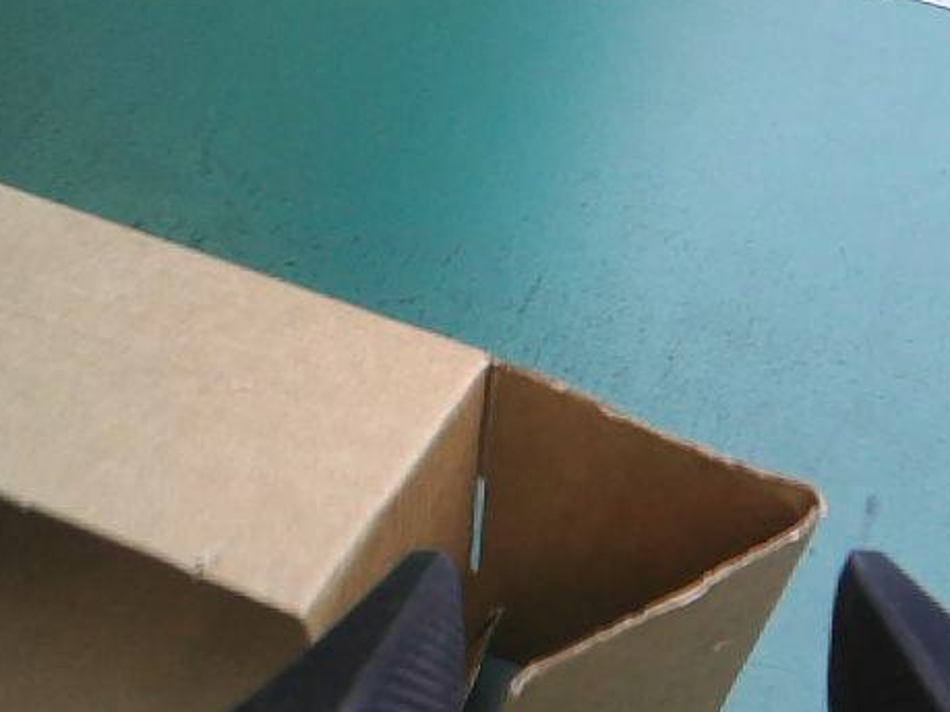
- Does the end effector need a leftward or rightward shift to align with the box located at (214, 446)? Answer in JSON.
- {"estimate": "left"}
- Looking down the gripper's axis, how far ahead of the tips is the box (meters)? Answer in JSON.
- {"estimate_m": 0.134}
